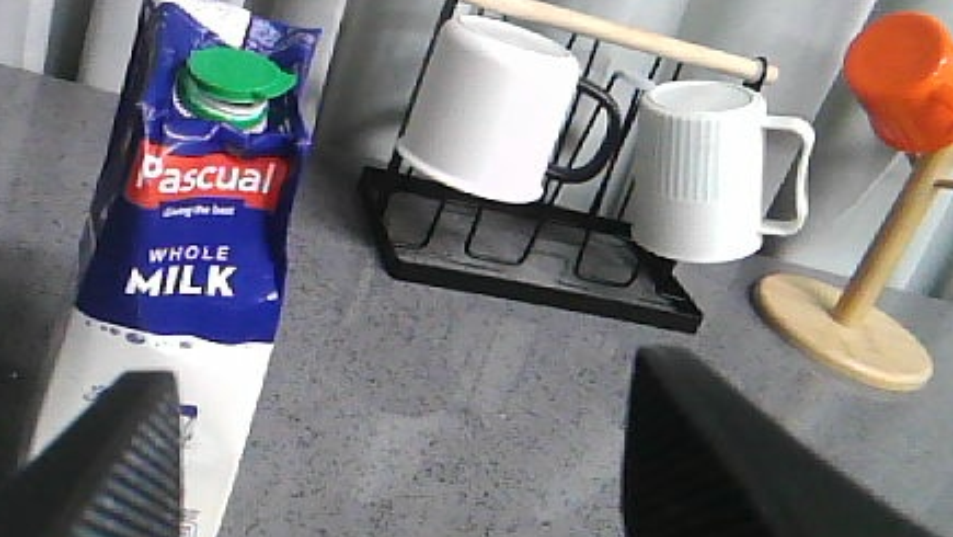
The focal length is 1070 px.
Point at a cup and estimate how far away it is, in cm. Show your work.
Position in the image: (699, 154)
Edges: (714, 261), (729, 85)
Span in the image = √((729 − 714)² + (261 − 85)²) = 177 px
True span ≈ 11.3 cm
Depth = focal length × true span / span in the image = 1070 × 11.3 / 177 = 68.3 cm
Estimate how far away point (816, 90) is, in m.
0.861
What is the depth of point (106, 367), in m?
0.353
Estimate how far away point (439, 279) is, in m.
0.678
